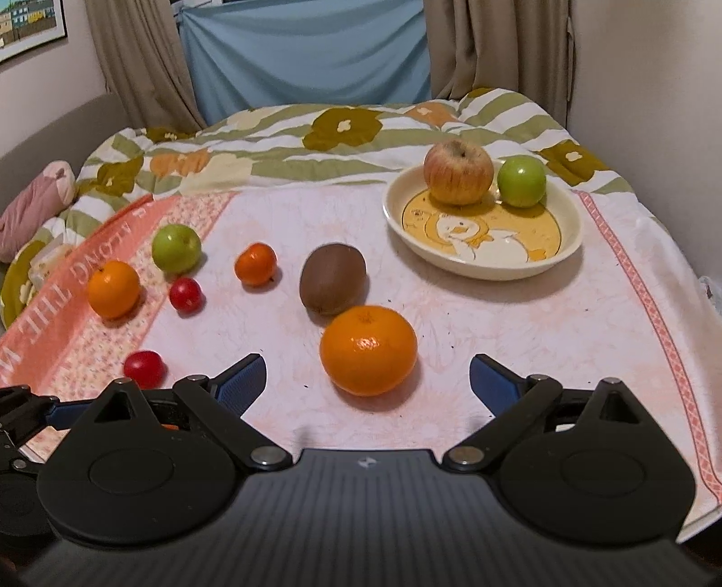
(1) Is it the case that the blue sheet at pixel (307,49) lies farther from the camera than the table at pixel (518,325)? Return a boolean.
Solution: true
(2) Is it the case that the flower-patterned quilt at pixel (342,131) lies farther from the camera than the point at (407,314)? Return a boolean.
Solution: true
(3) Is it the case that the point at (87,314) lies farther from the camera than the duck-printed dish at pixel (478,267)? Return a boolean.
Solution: true
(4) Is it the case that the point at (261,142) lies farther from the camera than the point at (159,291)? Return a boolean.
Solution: true
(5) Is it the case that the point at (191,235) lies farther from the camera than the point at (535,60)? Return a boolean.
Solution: false
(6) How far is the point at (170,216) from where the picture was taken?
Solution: 16.1 inches
